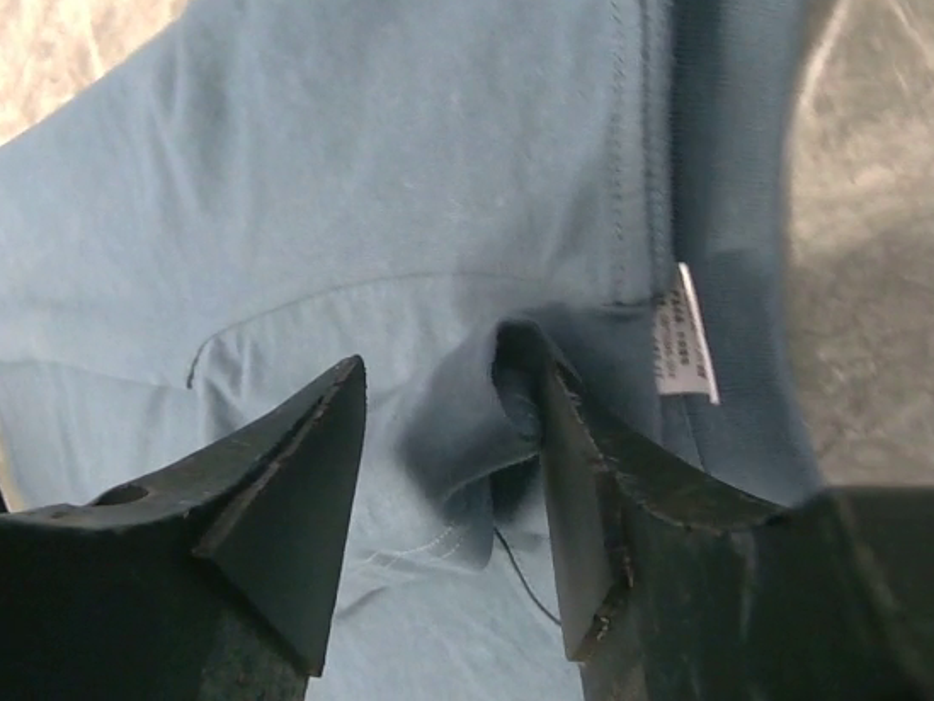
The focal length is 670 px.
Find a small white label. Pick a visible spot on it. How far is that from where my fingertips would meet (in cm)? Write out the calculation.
Where the fingertips would meet: at (449, 374), depth ≈ 14.9 cm
Small white label: at (684, 363), depth ≈ 13.9 cm
Ahead = object depth - fingertip depth = 13.9 - 14.9 = -1.0 cm
Right of the fingertips ≈ 4.9 cm
Down from the fingertips ≈ -0.3 cm
Straight-line distance = √(ahead² + right² + down²) = √((-1.0)² + 4.9² + (-0.3)²) = 5.0 cm
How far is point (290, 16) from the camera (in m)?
0.179
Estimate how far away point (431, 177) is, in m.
0.171
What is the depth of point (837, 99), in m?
0.109
